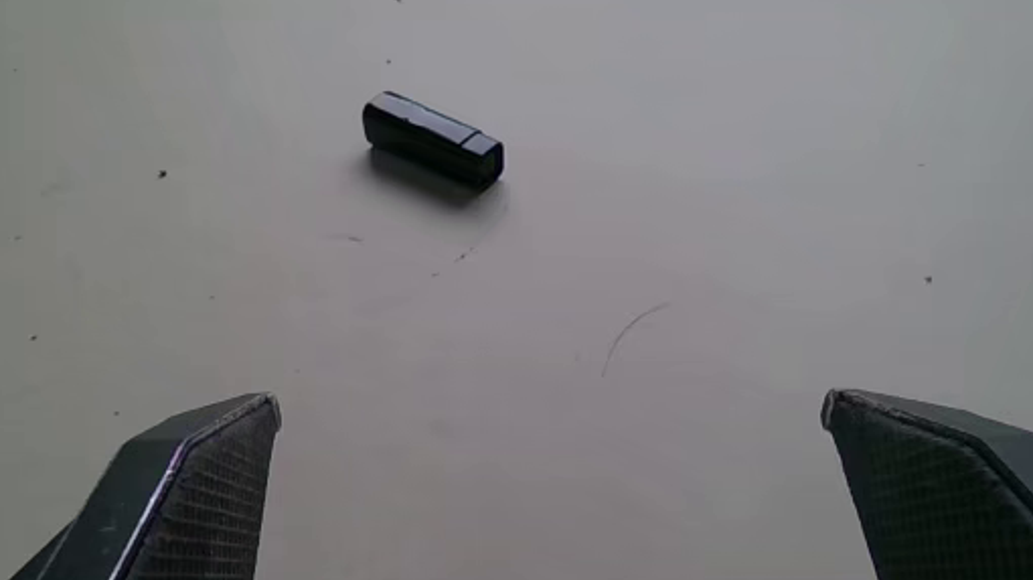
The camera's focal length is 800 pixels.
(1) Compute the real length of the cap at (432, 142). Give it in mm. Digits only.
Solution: 34
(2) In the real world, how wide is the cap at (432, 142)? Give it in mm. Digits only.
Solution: 11
